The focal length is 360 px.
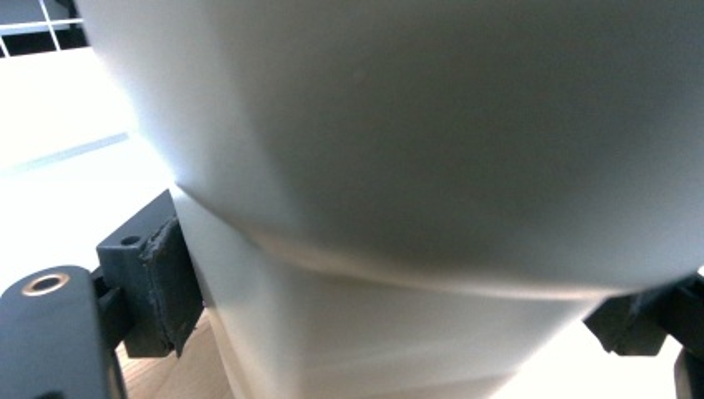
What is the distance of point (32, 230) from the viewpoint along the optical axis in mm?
144

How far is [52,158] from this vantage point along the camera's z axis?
0.180 metres

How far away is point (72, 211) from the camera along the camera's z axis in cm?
15.5

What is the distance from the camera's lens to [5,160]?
0.570 ft

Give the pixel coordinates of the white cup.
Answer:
(415, 208)

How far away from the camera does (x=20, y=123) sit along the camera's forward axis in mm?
200

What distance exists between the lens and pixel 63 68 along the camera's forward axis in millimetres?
278

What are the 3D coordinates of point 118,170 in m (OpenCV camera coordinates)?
(-0.118, -0.015, 0.181)

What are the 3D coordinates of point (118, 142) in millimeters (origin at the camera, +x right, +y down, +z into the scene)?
(-130, -32, 199)

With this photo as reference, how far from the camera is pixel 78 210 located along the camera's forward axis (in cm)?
15.6

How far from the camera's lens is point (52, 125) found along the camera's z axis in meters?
0.204
